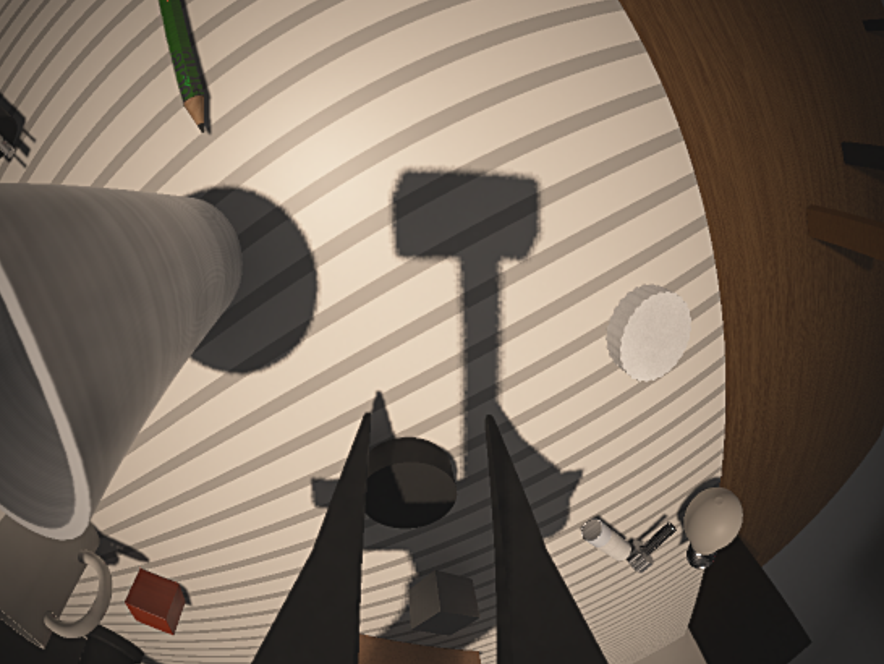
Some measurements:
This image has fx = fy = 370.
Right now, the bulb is 8.1 inches from the gripper tips.
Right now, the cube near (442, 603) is 5.0 inches from the gripper tips.
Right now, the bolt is 7.8 inches from the gripper tips.
